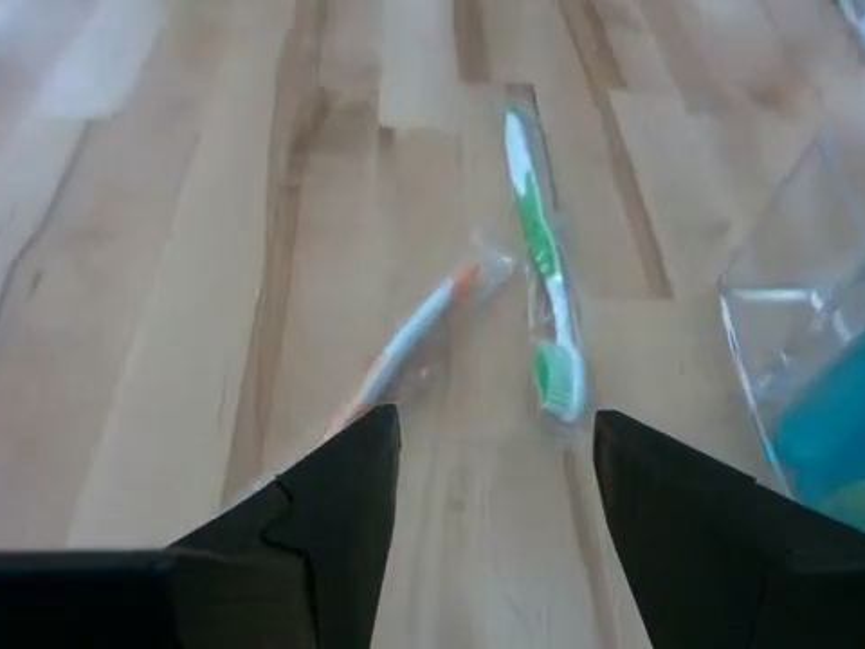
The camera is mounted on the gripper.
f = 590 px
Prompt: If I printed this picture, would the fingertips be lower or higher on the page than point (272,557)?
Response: higher

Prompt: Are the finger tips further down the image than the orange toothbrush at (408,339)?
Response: yes

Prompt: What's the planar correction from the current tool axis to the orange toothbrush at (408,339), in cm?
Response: left by 2.5 centimeters, then down by 2.5 centimeters

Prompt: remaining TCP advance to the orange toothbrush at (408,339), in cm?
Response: 11.5 centimeters

